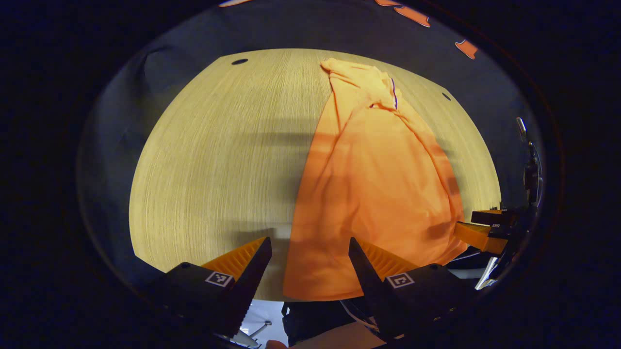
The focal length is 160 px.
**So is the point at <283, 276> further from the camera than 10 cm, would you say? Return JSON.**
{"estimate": true}

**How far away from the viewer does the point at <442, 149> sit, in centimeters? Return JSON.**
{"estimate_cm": 25.0}

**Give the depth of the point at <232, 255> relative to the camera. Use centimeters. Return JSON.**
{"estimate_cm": 10.1}

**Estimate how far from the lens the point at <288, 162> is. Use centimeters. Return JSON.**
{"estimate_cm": 20.4}

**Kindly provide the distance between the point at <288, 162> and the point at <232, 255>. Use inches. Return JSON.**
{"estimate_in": 5.7}

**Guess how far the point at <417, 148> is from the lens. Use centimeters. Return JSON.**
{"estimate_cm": 22.7}

